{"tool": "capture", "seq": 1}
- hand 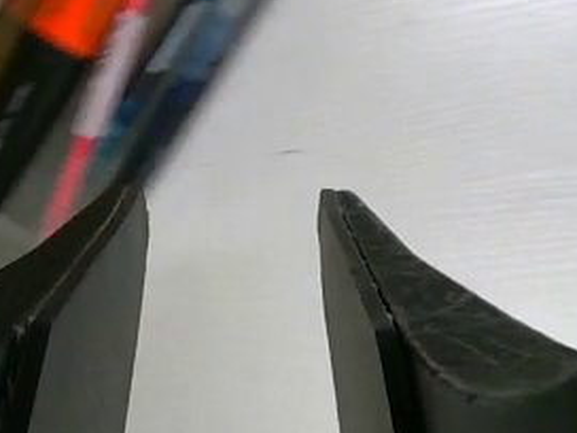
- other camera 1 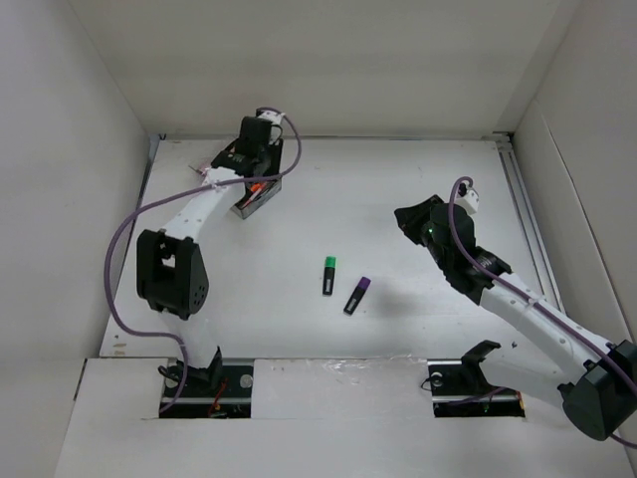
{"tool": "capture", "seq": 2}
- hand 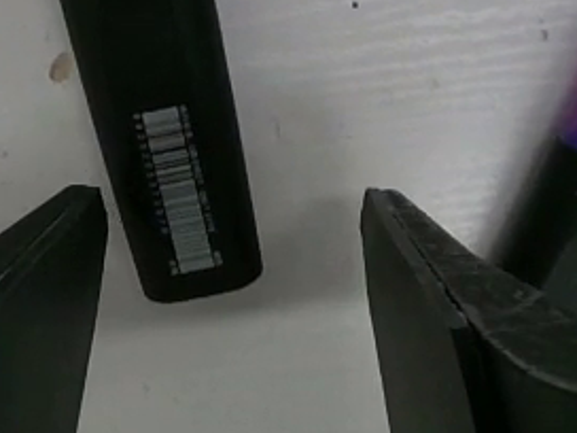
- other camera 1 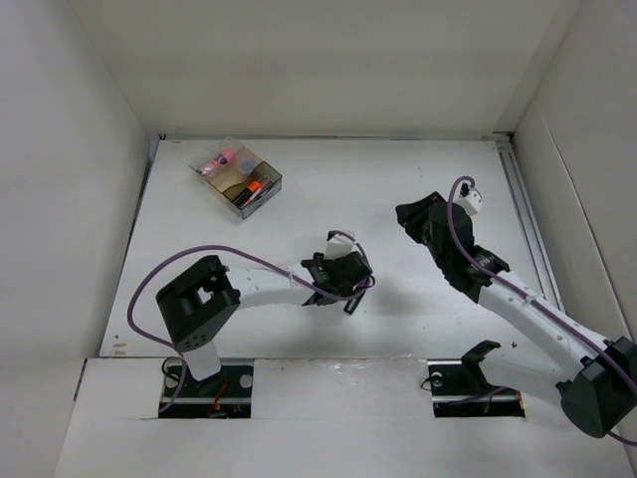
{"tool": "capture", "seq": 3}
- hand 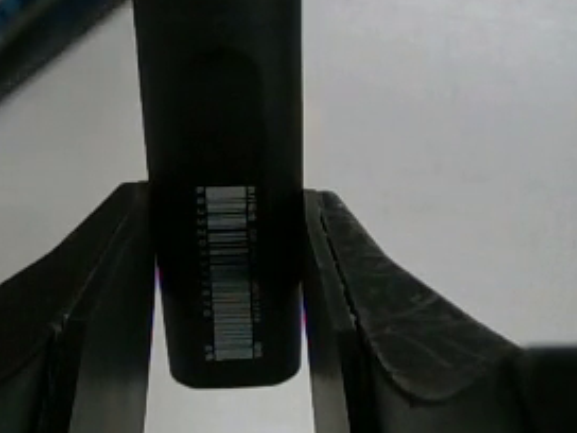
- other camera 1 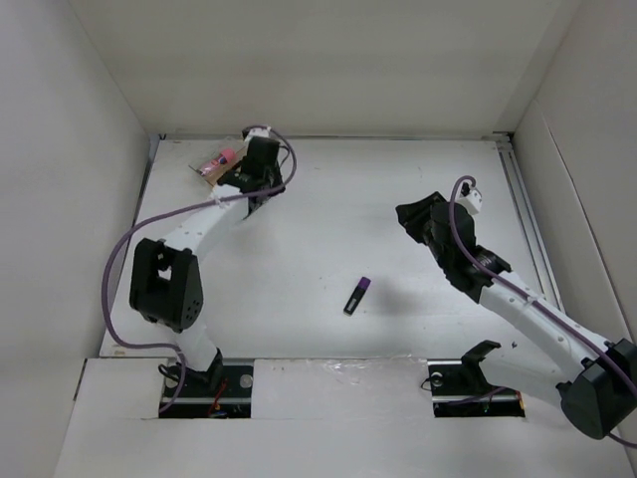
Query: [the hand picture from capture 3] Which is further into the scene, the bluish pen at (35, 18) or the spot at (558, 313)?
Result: the spot at (558, 313)
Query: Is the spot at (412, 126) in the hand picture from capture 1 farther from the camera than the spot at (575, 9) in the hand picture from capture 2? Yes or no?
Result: yes
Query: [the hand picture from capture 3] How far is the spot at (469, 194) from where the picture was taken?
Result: 30.9 cm
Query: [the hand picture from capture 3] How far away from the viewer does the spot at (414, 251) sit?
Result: 31.0 cm
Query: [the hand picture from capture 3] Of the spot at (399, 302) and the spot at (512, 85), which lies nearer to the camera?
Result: the spot at (399, 302)
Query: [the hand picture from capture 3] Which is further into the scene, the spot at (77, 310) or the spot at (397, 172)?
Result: the spot at (397, 172)
